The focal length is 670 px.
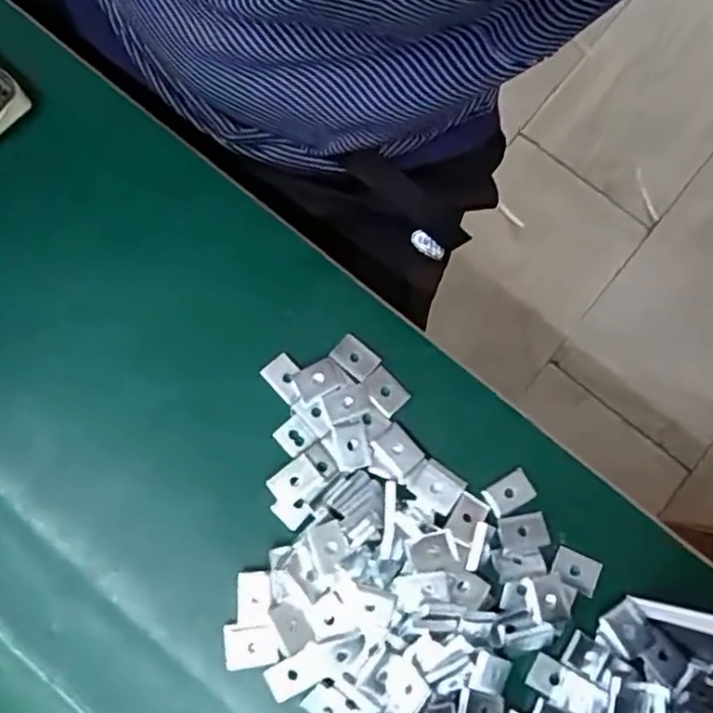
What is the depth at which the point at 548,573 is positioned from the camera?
0.400m

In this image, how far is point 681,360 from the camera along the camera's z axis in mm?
1120

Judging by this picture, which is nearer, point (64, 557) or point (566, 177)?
point (64, 557)

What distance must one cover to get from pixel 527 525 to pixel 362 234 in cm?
27.2

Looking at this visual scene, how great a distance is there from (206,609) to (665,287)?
3.309 feet

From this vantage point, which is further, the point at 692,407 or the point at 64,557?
the point at 692,407

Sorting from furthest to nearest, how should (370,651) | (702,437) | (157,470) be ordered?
(702,437)
(157,470)
(370,651)

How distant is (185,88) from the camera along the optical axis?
1.714 ft

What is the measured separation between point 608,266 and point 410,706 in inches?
37.95

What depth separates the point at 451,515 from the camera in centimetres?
40.1

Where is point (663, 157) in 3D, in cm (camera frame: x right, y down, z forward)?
(54.5, -35.3, 119.0)

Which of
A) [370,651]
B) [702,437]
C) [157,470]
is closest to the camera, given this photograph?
[370,651]

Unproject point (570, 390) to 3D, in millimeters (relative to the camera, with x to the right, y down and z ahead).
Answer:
(367, 58, 1151)

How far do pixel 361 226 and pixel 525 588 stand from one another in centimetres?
30.8

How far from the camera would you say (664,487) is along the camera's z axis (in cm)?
111.6

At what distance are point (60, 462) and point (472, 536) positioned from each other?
26.0cm

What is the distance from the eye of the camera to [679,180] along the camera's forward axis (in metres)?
1.190

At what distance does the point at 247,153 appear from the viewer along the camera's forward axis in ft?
1.763

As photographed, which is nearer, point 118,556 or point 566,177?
point 118,556

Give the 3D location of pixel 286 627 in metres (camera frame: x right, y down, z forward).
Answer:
(-0.040, 0.154, 0.382)

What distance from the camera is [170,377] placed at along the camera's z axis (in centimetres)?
46.4

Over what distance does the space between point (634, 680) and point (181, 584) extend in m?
0.270

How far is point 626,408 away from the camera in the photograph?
1.140 metres
